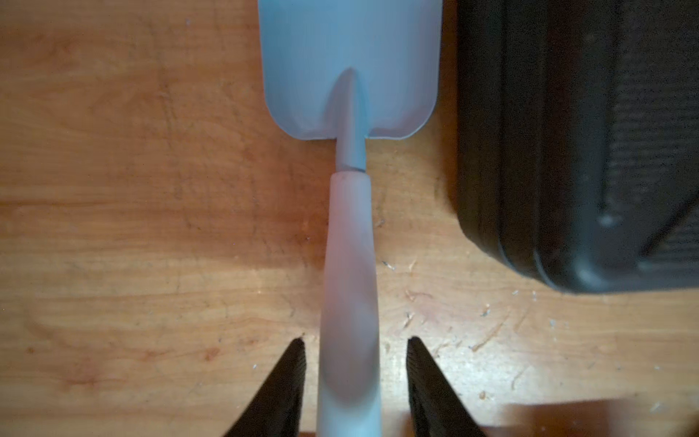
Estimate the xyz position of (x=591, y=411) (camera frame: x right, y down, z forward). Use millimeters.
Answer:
(135, 107, 139)

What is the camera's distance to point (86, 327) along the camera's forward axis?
4.96 inches

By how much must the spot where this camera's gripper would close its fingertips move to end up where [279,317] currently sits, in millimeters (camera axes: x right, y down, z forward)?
(-39, 1, 32)

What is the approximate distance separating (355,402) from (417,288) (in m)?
0.063

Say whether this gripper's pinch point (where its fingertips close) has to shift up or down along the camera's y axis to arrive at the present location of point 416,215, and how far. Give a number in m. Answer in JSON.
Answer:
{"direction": "up", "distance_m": 0.049}

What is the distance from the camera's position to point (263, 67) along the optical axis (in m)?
0.106

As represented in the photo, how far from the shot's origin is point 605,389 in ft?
0.452

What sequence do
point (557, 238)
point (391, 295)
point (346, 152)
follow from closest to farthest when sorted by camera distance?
point (557, 238) < point (346, 152) < point (391, 295)

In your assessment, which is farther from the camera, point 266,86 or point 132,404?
point 132,404

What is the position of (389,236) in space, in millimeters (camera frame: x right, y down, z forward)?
(18, 12, 122)

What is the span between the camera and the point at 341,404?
0.248 feet

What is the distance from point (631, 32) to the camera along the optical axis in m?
0.053

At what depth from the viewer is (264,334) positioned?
0.128 metres

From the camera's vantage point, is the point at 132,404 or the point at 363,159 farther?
the point at 132,404

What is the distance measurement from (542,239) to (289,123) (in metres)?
0.102

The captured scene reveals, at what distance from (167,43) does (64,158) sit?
7.1 cm

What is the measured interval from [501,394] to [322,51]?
0.620 ft

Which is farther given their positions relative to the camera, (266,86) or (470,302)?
(470,302)

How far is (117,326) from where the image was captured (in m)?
0.126

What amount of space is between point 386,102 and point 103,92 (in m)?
0.129

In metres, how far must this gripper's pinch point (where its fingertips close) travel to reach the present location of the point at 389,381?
0.056

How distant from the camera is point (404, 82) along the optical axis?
0.108 meters

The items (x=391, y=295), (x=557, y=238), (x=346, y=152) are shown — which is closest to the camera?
(x=557, y=238)

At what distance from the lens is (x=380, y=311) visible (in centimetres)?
12.8

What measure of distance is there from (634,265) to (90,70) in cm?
20.8

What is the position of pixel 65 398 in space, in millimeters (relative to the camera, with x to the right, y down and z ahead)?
(-154, 94, 131)

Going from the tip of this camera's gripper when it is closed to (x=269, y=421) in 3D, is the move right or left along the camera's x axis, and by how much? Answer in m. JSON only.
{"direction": "left", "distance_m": 0.022}
